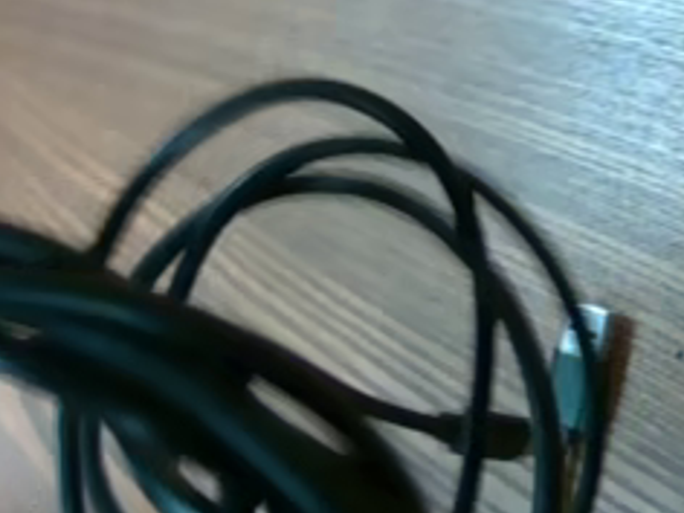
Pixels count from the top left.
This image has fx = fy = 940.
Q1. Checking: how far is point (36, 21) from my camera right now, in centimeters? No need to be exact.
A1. 50 centimeters

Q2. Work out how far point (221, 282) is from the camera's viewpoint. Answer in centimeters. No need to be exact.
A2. 35 centimeters

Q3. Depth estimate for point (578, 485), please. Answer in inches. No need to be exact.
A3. 9 inches

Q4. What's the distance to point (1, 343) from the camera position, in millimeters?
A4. 92 millimeters

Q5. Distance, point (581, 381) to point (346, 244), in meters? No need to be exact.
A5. 0.10 meters

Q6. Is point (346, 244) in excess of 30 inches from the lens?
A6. no

